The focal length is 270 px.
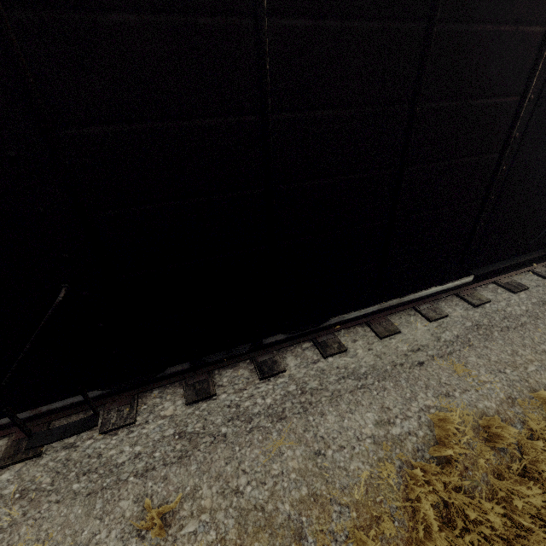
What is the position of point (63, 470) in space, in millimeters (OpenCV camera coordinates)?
(-2367, 2232, 3086)

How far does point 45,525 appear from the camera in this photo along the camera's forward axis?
2787 mm

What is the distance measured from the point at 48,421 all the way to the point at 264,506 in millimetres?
2897

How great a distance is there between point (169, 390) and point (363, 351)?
116 inches

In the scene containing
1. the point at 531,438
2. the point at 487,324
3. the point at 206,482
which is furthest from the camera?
the point at 487,324

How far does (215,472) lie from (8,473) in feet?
7.58

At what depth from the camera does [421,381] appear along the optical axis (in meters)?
3.97

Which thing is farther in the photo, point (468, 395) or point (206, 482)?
point (468, 395)

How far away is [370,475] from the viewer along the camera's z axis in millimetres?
3086

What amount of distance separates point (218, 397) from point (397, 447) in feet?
7.60

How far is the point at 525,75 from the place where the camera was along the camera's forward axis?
2547mm

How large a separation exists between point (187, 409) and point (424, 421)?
10.1ft

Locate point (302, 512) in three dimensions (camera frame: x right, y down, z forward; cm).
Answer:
(31, 249, 284)

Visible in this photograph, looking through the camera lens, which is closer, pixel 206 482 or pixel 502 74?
pixel 502 74

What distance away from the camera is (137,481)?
3.07m

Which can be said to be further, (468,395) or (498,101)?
(468,395)

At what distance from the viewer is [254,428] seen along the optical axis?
11.5ft

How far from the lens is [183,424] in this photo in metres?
3.46

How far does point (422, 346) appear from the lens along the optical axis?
172 inches

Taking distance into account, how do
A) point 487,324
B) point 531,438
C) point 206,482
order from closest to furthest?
point 206,482, point 531,438, point 487,324

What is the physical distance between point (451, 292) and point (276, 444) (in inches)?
170

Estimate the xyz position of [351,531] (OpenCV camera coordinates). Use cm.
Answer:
(81, 266, 280)

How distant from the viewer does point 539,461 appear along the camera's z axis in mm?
3246
